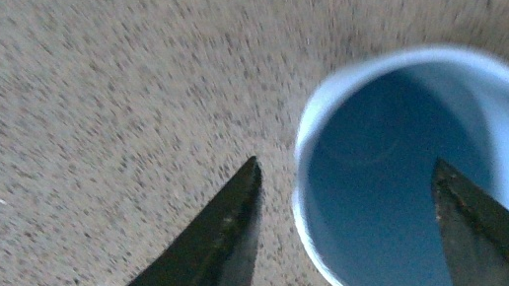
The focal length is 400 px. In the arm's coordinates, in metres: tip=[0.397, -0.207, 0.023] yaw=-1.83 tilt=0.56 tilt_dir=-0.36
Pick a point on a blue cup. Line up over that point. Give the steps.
Blue cup: pixel (483, 129)
Spot straight below the gripper: (305, 136)
Gap right in the image ≈ 0.051 m
Gap up in the image ≈ 0.009 m
Image right, in the arm's axes = (cos(yaw), sin(yaw)) = (cos(-1.83), sin(-1.83)) = (-0.256, -0.967)
Image up, in the arm's axes = (-sin(yaw), cos(yaw)) = (0.967, -0.256)
Move = gap right · image right + gap up · image up = 0.051 · (-0.256, -0.967) + 0.009 · (0.967, -0.256) = (-0.004, -0.052) m
Goal = tip + move = (0.397, -0.207) + (-0.004, -0.052) = (0.393, -0.259) m
Distance to move = √((-0.004)² + (-0.052)²) = 0.052 m
Already lined up (within 0.02 m)? 0.052 ≥ 0.02, so no
